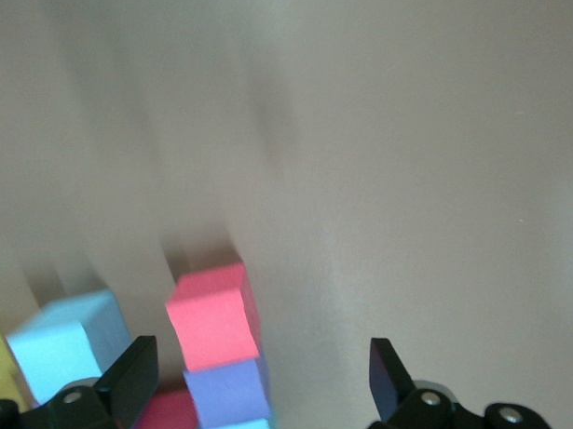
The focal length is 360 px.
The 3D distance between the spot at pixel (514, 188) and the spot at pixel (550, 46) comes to 12.2cm.
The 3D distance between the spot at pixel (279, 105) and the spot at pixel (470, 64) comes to 16.6cm.
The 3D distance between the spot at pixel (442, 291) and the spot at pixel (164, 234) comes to 26.9cm.
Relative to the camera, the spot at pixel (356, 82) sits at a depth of 30.4cm.
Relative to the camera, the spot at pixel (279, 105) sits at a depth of 30.4cm.
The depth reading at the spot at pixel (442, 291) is 35.1cm.
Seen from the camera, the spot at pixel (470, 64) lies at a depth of 30.7cm.
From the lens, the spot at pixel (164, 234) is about 32.2cm away.
